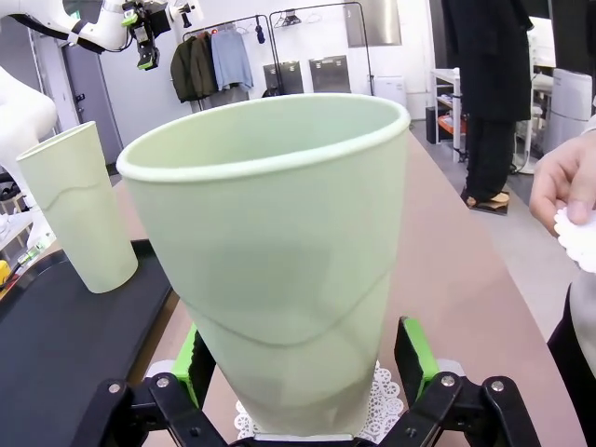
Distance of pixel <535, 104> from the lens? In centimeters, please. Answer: 230.3 centimeters
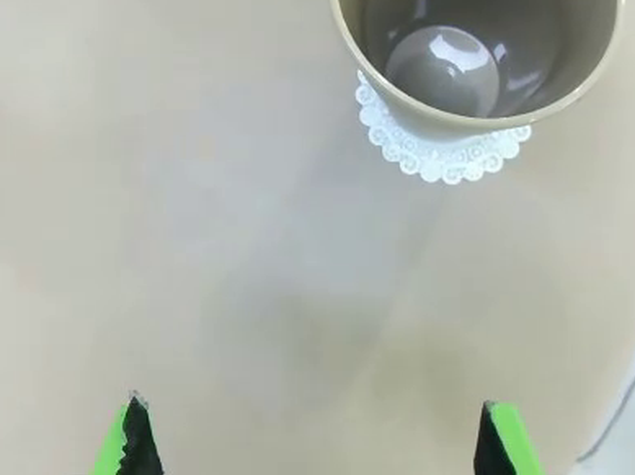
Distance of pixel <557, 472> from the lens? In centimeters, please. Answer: 31.0 centimeters
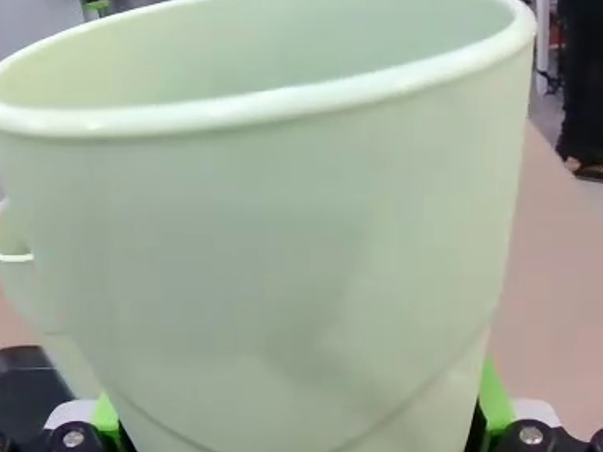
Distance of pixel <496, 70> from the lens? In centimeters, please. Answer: 6.3 centimeters
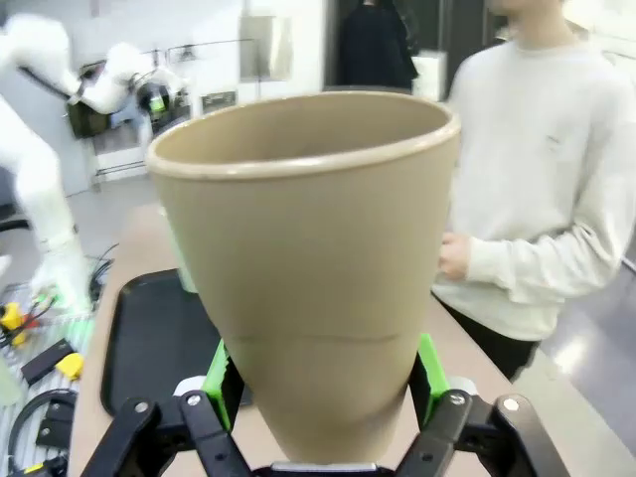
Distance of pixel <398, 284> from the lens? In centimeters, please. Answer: 8.1 centimeters
